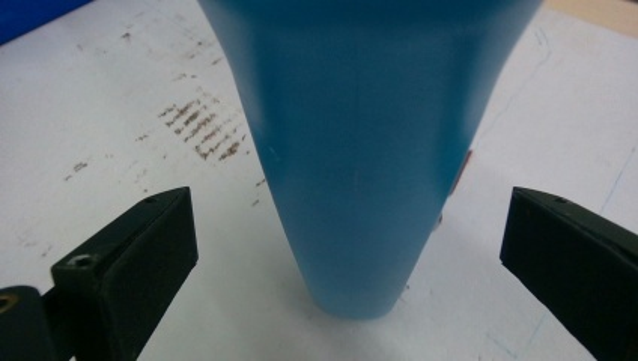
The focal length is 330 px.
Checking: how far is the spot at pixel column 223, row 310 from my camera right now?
approximately 0.162 m
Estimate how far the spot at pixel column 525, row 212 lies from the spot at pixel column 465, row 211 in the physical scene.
approximately 0.099 m
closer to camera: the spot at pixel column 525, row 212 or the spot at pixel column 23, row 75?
the spot at pixel column 525, row 212
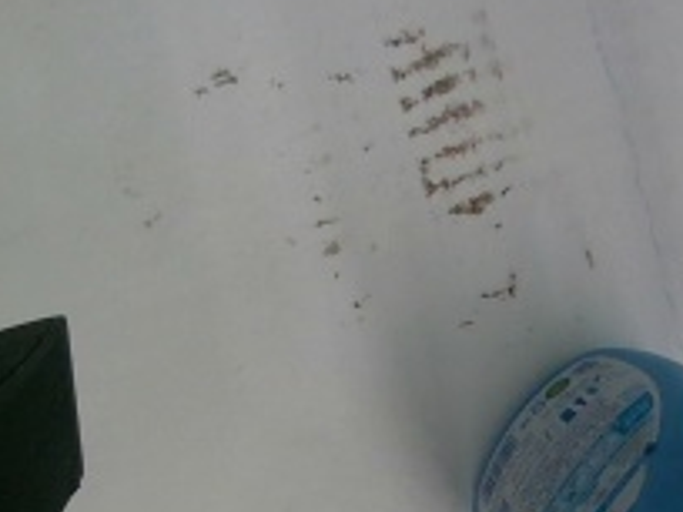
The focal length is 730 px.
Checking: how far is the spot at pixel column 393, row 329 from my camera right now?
approximately 0.271 m
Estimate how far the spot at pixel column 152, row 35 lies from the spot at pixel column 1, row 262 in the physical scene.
approximately 0.102 m
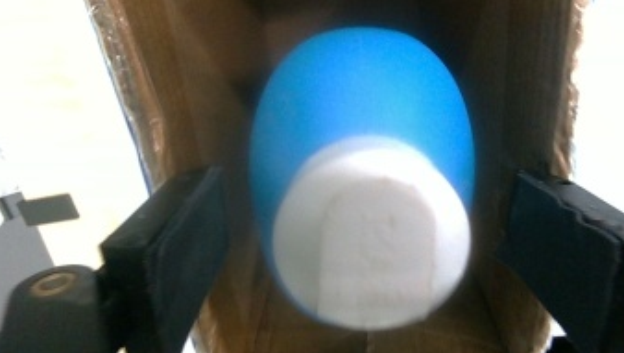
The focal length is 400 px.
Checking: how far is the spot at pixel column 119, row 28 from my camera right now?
approximately 0.085 m
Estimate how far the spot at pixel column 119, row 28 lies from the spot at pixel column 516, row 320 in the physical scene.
approximately 0.128 m
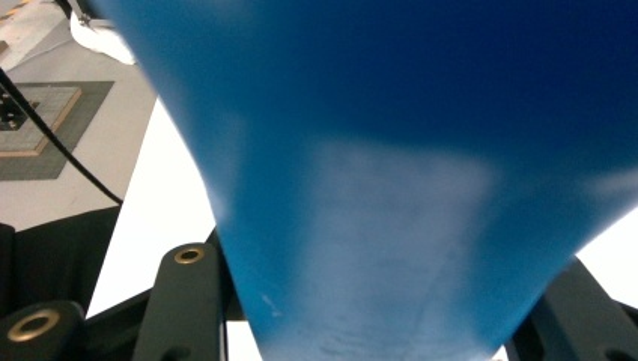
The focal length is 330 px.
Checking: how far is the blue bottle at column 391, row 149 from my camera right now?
approximately 0.041 m
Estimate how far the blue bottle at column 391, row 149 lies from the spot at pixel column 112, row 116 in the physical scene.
approximately 1.667 m
